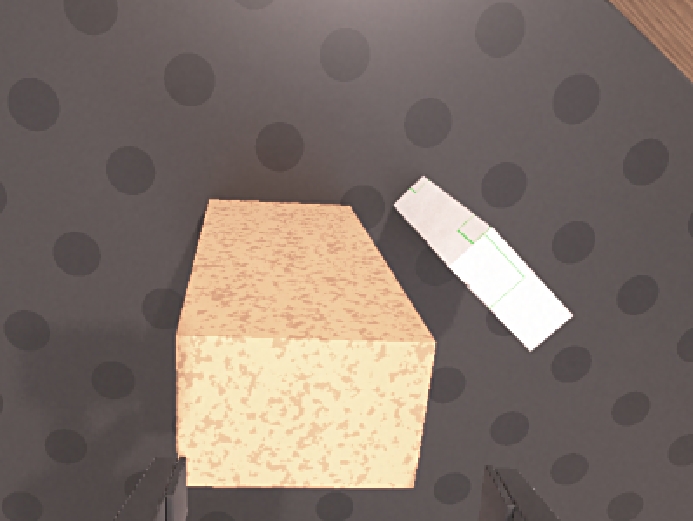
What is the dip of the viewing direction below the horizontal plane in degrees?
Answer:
70 deg
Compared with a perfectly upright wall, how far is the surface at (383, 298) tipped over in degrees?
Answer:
0 deg
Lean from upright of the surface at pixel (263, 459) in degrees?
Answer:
90 deg
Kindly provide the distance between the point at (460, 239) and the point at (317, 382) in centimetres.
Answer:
9 centimetres
